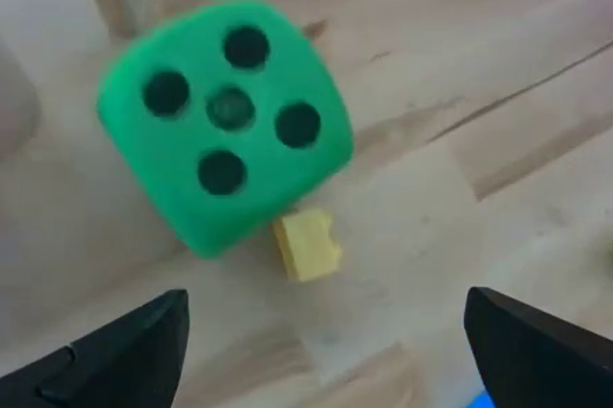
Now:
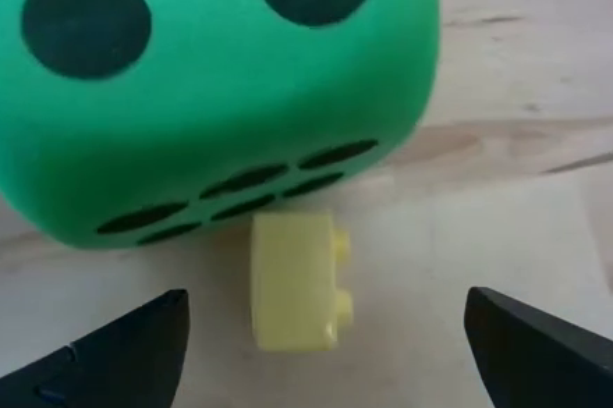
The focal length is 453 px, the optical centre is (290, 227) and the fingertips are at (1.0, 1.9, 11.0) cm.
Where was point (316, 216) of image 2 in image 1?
[312, 211]
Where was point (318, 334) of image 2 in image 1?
[329, 269]
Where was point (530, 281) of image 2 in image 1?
[433, 206]
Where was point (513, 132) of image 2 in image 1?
[404, 123]
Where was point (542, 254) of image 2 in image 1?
[436, 189]
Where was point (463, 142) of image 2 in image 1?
[379, 136]
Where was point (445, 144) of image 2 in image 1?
[370, 139]
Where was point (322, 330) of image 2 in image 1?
[331, 266]
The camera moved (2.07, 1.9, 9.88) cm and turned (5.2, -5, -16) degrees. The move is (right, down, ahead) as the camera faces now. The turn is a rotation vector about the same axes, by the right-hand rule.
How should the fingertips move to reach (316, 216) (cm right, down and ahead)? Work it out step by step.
Match in image 1: (312, 211)
Lens distortion: small
Without the rotation = (312, 211) rotated by (-5.2, 5, 16) degrees = (349, 264)
Parallax in y = 264 - 216 = 48 px
Pixels from centre = 264 - 227 = 37 px
Depth = (focal length × move down - pixels from centre × move ahead) / parallax = (453 × 1.9 - 37 × 9.88) / 48 = (860.7 - 365.56) / 48 = 495.14 / 48 = 10.3 cm
Right of the camera = (x - centre x) × depth / focal length = (316 - 290) × 10.3 / 453 = 0.6 cm
Down from the camera = (y - centre y) × depth / focal length = (216 - 227) × 10.3 / 453 = -0.3 cm
From the fingertips = (right, down, depth) - fingertips = (0.6, -0.3, 10.3) - (1.0, 1.9, 11.0) = (-0.4, -2.2, -0.7) cm
Between the fingers? no
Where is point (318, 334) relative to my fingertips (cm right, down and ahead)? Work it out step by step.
Match in image 1: (329, 269)
Lens distortion: small
Without the rotation = (329, 269) rotated by (-5.2, 5, 16) degrees = (350, 326)
Parallax in x = 350 - 318 = 32 px
Pixels from centre = 350 - 290 = 60 px
Depth = (focal length × move right - pixels from centre × move ahead) / parallax = (453 × 2.07 - 60 × 9.88) / 32 = (937.71 - 592.8) / 32 = 344.91 / 32 = 10.8 cm
Right of the camera = (x - centre x) × depth / focal length = (318 - 290) × 10.8 / 453 = 0.7 cm
Down from the camera = (y - centre y) × depth / focal length = (334 - 227) × 10.8 / 453 = 2.6 cm
From the fingertips = (right, down, depth) - fingertips = (0.7, 2.6, 10.8) - (1.0, 1.9, 11.0) = (-0.3, 0.7, -0.2) cm
Between the fingers? yes
